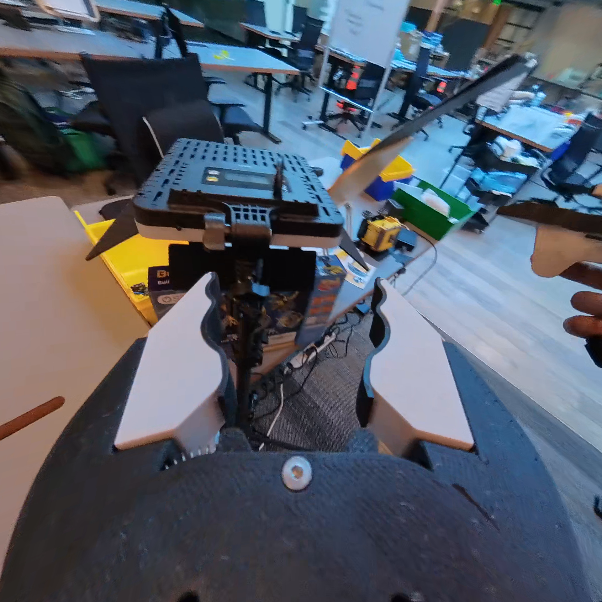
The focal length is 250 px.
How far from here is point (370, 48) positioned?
2.866 meters

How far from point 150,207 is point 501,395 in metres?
1.871

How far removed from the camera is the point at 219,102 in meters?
1.870

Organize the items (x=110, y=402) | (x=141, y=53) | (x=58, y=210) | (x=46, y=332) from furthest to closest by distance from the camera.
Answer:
(x=141, y=53)
(x=58, y=210)
(x=46, y=332)
(x=110, y=402)

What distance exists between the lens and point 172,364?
0.257 ft

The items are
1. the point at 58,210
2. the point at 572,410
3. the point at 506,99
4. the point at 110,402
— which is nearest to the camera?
the point at 110,402

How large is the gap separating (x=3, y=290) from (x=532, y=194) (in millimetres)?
5235

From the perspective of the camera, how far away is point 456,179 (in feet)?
8.837

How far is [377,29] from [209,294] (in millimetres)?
4035

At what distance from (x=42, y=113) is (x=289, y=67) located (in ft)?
7.229

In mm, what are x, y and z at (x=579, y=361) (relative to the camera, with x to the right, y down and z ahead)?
(1910, 418, 1730)

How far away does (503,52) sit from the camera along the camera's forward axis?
465.7 cm

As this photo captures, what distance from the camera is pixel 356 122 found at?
13.428 feet

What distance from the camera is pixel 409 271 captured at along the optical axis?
199.7 cm

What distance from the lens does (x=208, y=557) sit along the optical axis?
4.0 centimetres

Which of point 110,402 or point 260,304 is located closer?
point 110,402

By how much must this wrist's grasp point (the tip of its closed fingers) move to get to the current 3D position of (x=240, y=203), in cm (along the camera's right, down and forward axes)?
(-5.6, -7.6, 8.2)

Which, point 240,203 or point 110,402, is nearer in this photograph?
point 110,402

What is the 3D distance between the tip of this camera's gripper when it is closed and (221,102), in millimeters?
2332

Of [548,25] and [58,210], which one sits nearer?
[58,210]

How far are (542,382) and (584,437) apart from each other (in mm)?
307

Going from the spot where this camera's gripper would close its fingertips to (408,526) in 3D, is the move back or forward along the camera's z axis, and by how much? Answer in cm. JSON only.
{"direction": "back", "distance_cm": 10.9}

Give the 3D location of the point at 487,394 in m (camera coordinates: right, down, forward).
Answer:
(0.052, 0.026, 0.070)

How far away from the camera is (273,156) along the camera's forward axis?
33.0cm

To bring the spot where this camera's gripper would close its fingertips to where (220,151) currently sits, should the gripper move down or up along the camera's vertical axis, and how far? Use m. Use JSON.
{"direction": "up", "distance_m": 0.168}

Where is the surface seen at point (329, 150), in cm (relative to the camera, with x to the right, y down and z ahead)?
(38.2, -199.9, 336.5)

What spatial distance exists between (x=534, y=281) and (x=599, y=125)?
1.752 metres
